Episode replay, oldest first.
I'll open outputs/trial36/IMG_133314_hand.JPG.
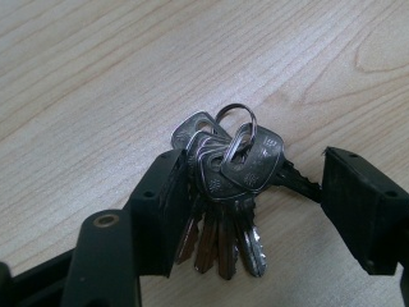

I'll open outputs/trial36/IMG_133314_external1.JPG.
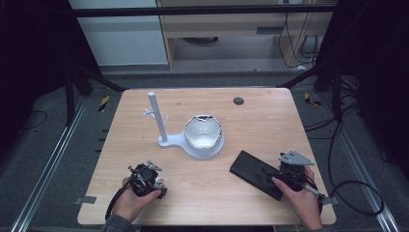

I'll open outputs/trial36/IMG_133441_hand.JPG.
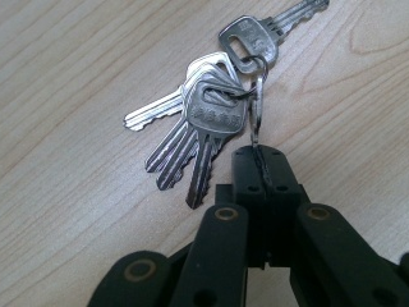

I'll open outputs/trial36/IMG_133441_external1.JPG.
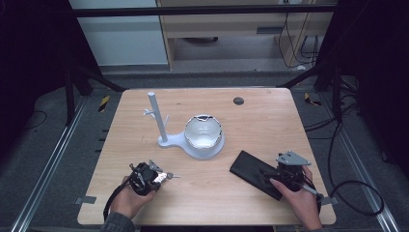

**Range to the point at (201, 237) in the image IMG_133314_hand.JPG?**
96 mm

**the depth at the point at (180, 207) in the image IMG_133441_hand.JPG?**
115 mm

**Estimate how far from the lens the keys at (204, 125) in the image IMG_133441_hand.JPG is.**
116 mm

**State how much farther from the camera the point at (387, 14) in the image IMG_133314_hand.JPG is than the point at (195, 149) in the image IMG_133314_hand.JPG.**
21 mm

